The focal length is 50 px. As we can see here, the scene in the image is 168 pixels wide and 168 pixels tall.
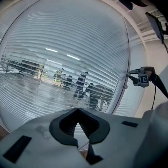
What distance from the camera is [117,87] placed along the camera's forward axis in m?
0.343

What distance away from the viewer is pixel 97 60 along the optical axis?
0.857 feet

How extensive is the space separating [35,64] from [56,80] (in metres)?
0.134

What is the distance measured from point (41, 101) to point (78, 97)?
0.652 feet

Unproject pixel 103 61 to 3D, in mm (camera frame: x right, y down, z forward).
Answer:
(120, -134, 275)

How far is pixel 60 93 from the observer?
0.221 metres

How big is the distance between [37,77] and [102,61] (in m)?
0.351

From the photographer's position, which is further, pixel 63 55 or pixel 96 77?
pixel 96 77

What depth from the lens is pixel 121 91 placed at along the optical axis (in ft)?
1.163

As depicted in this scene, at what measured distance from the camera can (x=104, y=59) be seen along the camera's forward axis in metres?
0.276

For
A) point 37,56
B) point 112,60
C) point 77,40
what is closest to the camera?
point 37,56

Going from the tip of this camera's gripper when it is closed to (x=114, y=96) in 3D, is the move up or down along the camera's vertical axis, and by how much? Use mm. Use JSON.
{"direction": "down", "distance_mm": 39}

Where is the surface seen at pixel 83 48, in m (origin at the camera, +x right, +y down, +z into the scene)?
(0.001, -0.183, 0.223)

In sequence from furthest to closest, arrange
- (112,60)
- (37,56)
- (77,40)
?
(112,60) > (77,40) > (37,56)

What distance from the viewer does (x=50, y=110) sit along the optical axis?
0.699 ft

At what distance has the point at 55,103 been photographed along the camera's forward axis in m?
0.218

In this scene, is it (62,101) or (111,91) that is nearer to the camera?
(62,101)

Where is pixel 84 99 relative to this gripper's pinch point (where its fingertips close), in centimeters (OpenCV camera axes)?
(1.4, 3.4, 16.1)

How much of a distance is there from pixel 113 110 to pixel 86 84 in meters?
0.332

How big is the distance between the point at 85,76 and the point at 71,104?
6.56 inches

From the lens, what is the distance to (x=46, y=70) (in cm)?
18.2

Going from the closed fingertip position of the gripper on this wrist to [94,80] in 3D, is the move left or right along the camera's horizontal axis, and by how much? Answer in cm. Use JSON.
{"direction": "right", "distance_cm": 6.7}

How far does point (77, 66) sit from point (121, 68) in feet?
1.101

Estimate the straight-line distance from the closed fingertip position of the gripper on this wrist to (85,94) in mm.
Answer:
160

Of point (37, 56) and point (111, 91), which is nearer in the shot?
point (37, 56)

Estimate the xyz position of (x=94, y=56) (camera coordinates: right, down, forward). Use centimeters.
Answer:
(6.3, -15.3, 25.2)

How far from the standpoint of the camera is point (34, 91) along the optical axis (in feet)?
0.565
